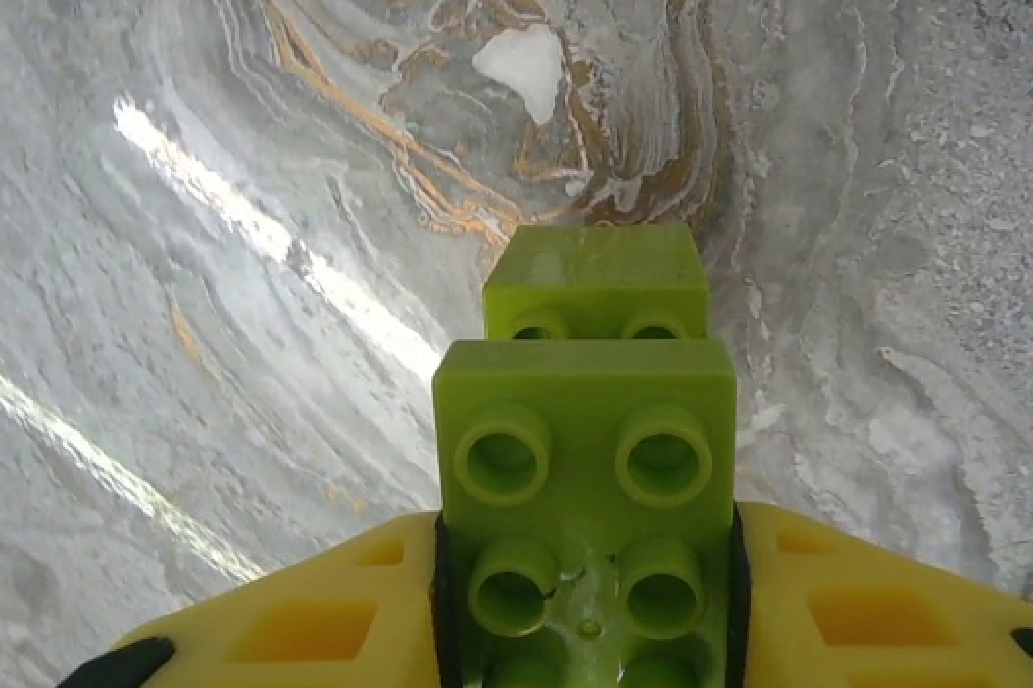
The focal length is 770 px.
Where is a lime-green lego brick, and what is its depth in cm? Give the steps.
Position in the image: (602, 283)
Endpoints: (487, 282), (706, 282)
Size in the image = 706 - 487 = 219 px
Real size: about 3.2 cm
Distance from the camera = focal length * real size / size in the image = 770 * 3.2 / 219 = 11.3 cm
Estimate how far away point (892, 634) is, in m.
0.071
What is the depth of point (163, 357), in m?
0.200
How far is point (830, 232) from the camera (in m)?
0.179
